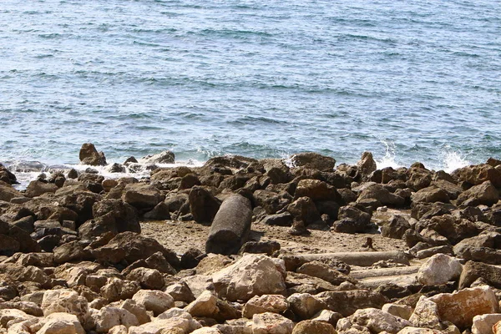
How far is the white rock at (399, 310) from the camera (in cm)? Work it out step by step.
Endpoints: (384, 304), (411, 314)
Real size ≈ 26.8 cm
Size in the image = √((411 - 384)² + (314 - 304)²) = 29 px
Focal length ≈ 1830 px
Distance from the camera = focal length × real size / size in the image = 1830 × 26.8 / 29 = 1691.2 cm
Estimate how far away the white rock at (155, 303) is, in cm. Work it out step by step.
Endpoints: (137, 291), (169, 308)
Real size ≈ 33.8 cm
Size in the image = √((169 - 137)² + (308 - 291)²) = 36 px
Distance from the camera = focal length × real size / size in the image = 1830 × 33.8 / 36 = 1718.2 cm
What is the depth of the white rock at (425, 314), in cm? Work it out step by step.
Endpoints: (423, 295), (423, 327)
Real size ≈ 28.5 cm
Size in the image = 327 - 295 = 32 px
Distance from the camera = focal length × real size / size in the image = 1830 × 28.5 / 32 = 1629.8 cm
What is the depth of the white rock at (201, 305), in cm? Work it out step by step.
Endpoints: (184, 308), (218, 308)
Real size ≈ 31.2 cm
Size in the image = 218 - 184 = 34 px
Distance from the camera = focal length × real size / size in the image = 1830 × 31.2 / 34 = 1679.3 cm
